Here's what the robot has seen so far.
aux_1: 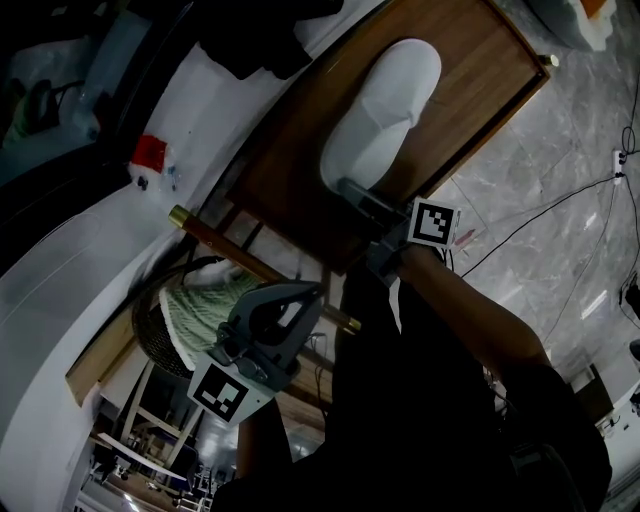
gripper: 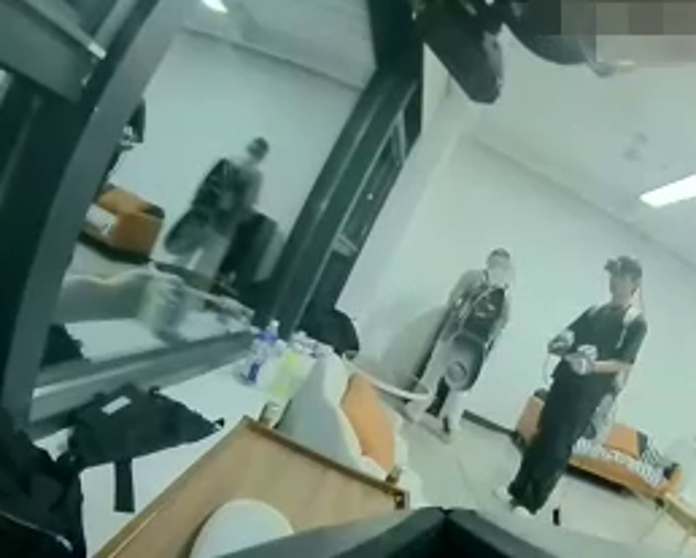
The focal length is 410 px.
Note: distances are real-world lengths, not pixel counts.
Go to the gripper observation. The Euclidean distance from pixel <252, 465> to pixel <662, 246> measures 477 centimeters.
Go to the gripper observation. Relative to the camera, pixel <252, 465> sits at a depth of 52 centimeters.
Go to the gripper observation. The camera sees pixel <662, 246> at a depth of 364 centimeters.
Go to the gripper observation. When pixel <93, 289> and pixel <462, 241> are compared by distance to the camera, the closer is pixel <93, 289>.
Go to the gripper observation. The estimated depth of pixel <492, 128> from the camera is 384 centimeters.
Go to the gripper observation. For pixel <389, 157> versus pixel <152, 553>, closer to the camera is pixel <152, 553>.
